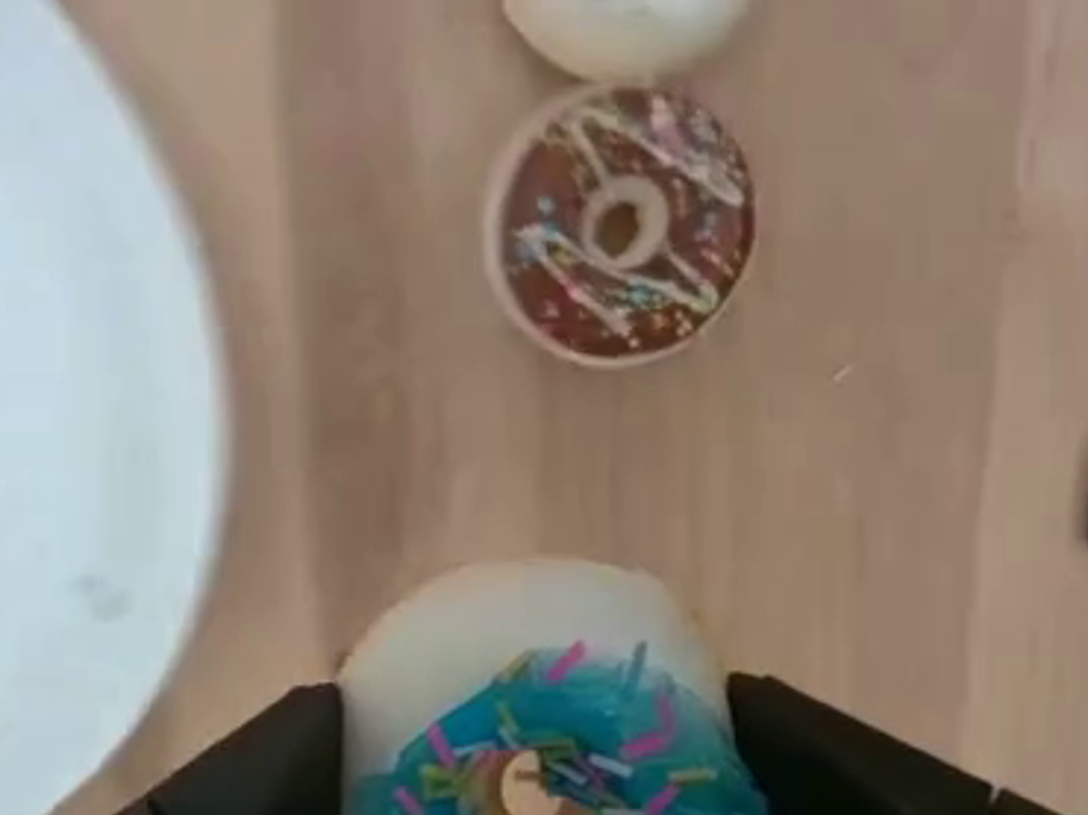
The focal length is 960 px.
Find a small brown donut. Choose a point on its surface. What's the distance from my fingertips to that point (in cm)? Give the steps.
Where the fingertips would meet: at (525, 703), depth ≈ 11.0 cm
Small brown donut: at (621, 201), depth ≈ 16.9 cm
Ahead = object depth − fingertip depth = 16.9 − 11.0 = 5.9 cm
Right of the fingertips ≈ 2.3 cm
Down from the fingertips ≈ -7.9 cm
Straight-line distance = √(ahead² + right² + down²) = √(5.9² + 2.3² + (-7.9)²) = 10.1 cm
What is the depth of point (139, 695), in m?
0.19
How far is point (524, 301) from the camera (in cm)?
17.1
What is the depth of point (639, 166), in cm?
16.4
